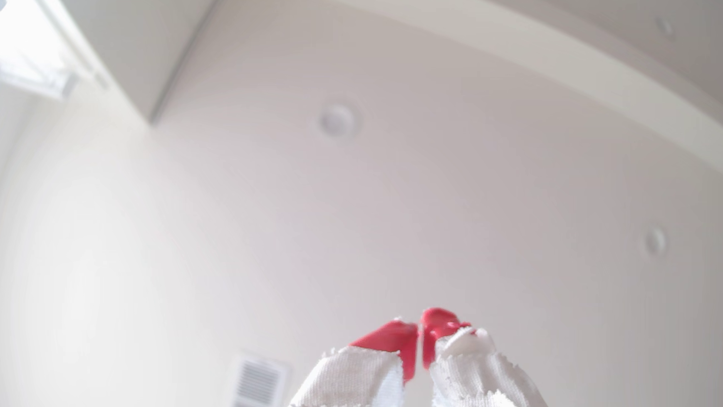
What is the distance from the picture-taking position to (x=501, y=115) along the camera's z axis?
1146 mm

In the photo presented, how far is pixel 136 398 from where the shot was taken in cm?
96.7

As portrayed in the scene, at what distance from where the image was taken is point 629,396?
1014mm

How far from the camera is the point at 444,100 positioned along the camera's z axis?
114.6 centimetres

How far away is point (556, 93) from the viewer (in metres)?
1.17

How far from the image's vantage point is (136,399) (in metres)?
0.97

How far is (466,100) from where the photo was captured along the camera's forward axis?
3.767 feet

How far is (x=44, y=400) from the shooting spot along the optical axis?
94.2 cm
